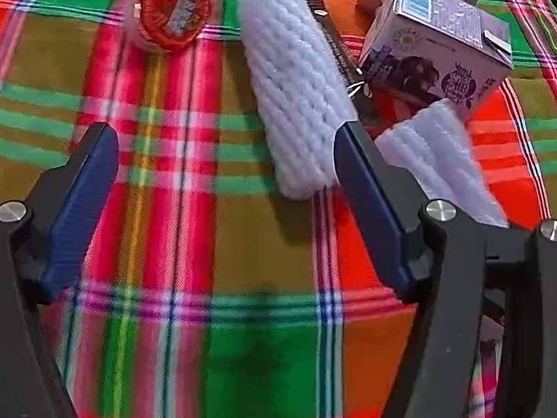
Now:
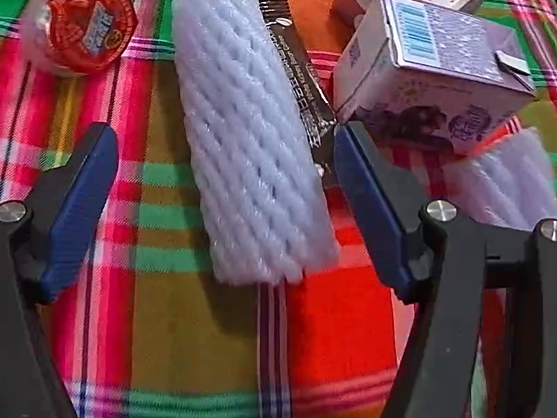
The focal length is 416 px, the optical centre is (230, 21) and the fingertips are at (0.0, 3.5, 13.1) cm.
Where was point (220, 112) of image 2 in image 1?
[280, 70]
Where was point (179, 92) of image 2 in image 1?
[246, 60]
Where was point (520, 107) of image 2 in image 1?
[503, 77]
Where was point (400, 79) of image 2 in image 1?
[399, 26]
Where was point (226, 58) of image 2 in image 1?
[284, 30]
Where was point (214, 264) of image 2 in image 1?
[280, 183]
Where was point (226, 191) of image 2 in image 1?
[289, 122]
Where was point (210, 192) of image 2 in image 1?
[275, 126]
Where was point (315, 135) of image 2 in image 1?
[350, 90]
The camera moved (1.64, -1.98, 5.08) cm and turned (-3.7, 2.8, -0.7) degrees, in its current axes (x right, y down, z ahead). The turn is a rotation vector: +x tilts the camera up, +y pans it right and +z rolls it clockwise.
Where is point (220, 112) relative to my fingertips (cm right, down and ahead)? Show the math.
In image 1: (280, 70)
Lens distortion: small
Without the rotation = (280, 70) rotated by (3.7, -2.8, 0.7) degrees = (259, 43)
Disparity in y = 43 - 112 = -69 px
Pixels from centre = 43 - 21 = 22 px
Depth = (focal length * move down - pixels from centre * move ahead) / disparity = (416 * (-1.98) - 22 * 5.08) / (-69) = (-823.68 - 111.76) / (-69) = -935.44 / (-69) = 13.6 cm
Right of the camera = (x - centre x) * depth / focal length = (220 - 230) * 13.6 / 416 = -0.3 cm
Down from the camera = (y - centre y) * depth / focal length = (112 - 21) * 13.6 / 416 = 3.0 cm
From the fingertips = (right, down, depth) - fingertips = (-0.3, 3.0, 13.6) - (0.0, 3.5, 13.1) = (-0.3, -0.5, 0.5) cm
Between the fingers? maybe
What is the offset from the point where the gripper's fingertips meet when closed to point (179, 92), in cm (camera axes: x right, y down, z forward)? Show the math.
In image 1: (246, 60)
Lens distortion: small
Without the rotation = (246, 60) rotated by (3.7, -2.8, 0.7) degrees = (225, 33)
Disparity in y = 33 - 92 = -59 px
Pixels from centre = 33 - 21 = 12 px
Depth = (focal length * move down - pixels from centre * move ahead) / disparity = (416 * (-1.98) - 12 * 5.08) / (-59) = (-823.68 - 60.96) / (-59) = -884.64 / (-59) = 15.0 cm
Right of the camera = (x - centre x) * depth / focal length = (179 - 230) * 15.0 / 416 = -1.8 cm
Down from the camera = (y - centre y) * depth / focal length = (92 - 21) * 15.0 / 416 = 2.6 cm
From the fingertips = (right, down, depth) - fingertips = (-1.8, 2.6, 15.0) - (0.0, 3.5, 13.1) = (-1.8, -0.9, 1.9) cm
Between the fingers? no
